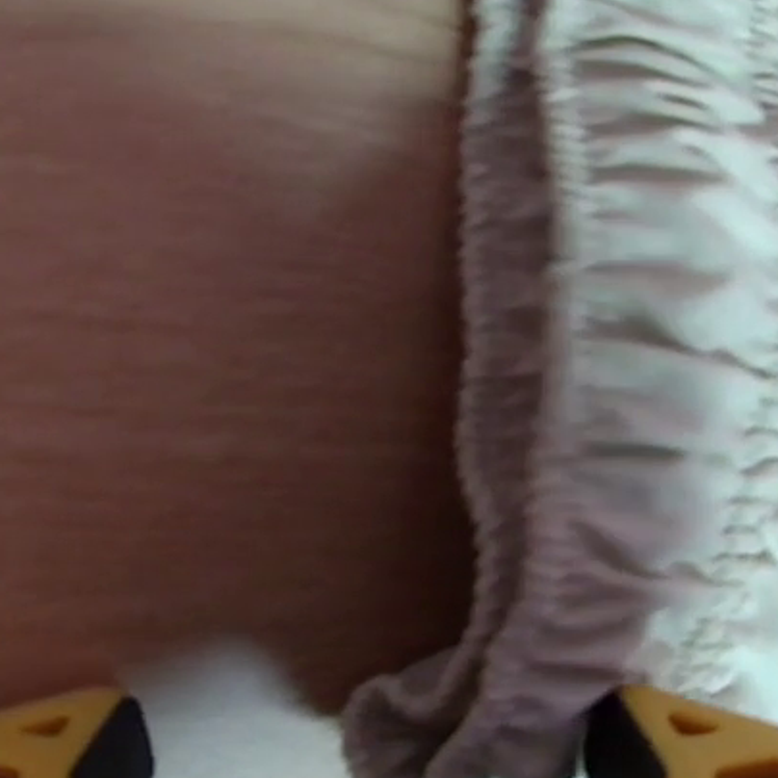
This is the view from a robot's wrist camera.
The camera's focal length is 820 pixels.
### Am I supposed to move up or down in my camera frame to point at the gathered elastic waistband at (x=653, y=309)?
Up.

### By how much, and which way, is the gathered elastic waistband at (x=653, y=309) off to the side of the gripper?
Right: 3.5cm.

### distance from camera to the gathered elastic waistband at (x=653, y=309)?
~9.7cm.

